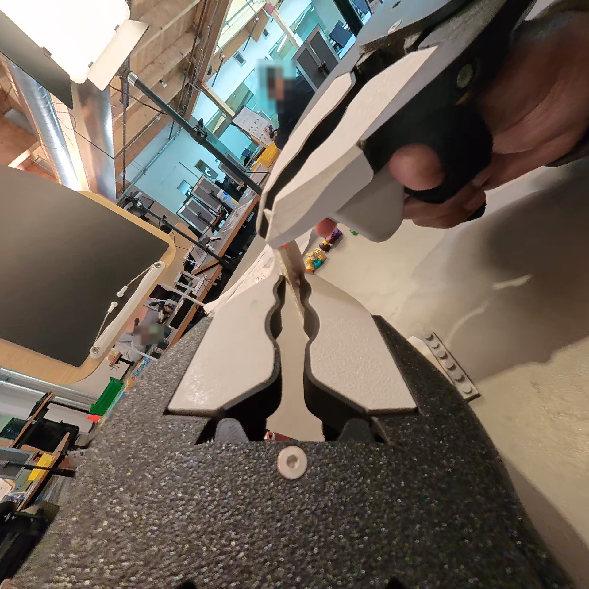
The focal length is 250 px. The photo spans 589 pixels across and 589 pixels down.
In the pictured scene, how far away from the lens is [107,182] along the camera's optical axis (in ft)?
15.160

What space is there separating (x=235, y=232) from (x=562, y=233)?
183.8 centimetres

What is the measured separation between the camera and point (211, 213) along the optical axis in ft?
8.496

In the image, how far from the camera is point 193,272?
2238 millimetres

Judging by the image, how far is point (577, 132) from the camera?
116 mm

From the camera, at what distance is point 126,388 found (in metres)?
1.500

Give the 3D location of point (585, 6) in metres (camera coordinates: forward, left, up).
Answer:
(0.098, -0.115, 0.114)

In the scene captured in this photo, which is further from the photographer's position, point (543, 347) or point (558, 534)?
point (543, 347)

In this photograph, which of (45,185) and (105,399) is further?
(105,399)

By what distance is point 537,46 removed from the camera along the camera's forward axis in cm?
9.3

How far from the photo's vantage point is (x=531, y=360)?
124 millimetres

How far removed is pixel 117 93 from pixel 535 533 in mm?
6458

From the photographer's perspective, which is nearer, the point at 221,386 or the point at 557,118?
the point at 221,386

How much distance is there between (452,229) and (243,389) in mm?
216

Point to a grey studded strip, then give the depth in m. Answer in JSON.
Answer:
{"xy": [452, 366], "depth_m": 0.147}

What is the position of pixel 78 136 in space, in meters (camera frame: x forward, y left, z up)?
(3.588, 3.142, 2.287)

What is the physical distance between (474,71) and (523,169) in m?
0.088

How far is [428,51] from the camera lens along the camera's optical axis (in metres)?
0.086

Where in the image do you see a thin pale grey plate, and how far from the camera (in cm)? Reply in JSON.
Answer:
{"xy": [291, 264], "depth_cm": 13.3}
